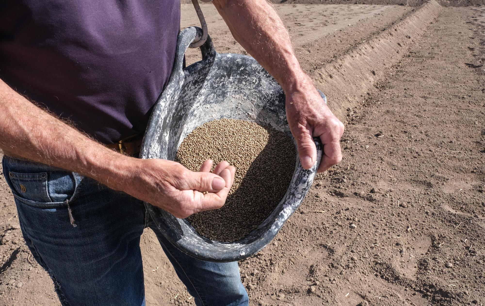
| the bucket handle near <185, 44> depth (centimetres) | 79.8 |
